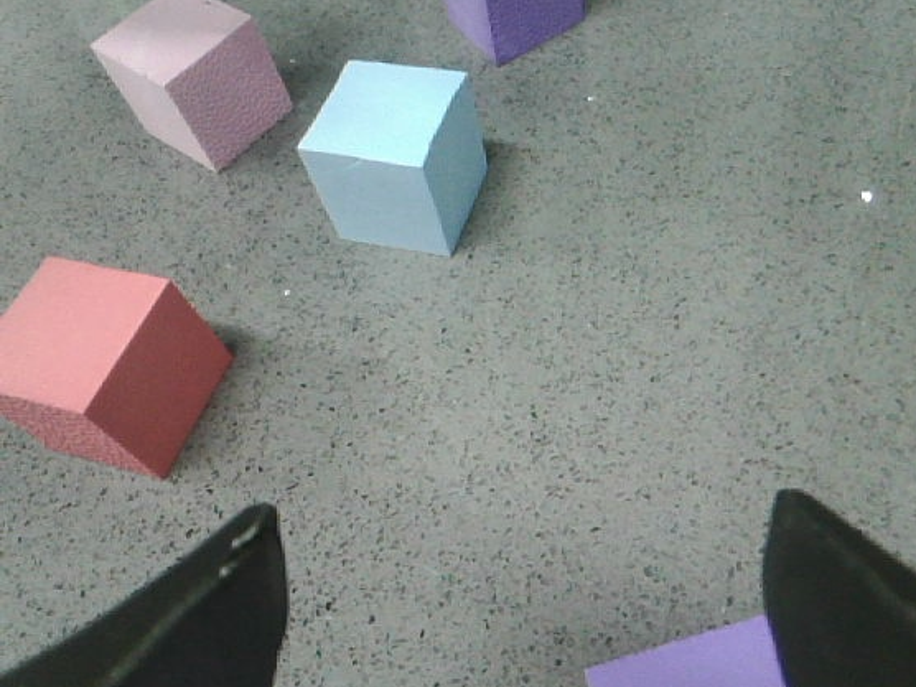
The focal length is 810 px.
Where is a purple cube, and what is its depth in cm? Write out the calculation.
Location: (511, 5)
Endpoints: (448, 12), (584, 12)
Apparent span = 584 − 448 = 136 px
Real span ≈ 7.8 cm
Distance from the camera = focal length × real span / apparent span = 810 × 7.8 / 136 = 46.5 cm
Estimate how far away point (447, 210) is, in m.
0.37
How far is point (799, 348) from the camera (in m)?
0.34
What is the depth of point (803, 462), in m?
0.31
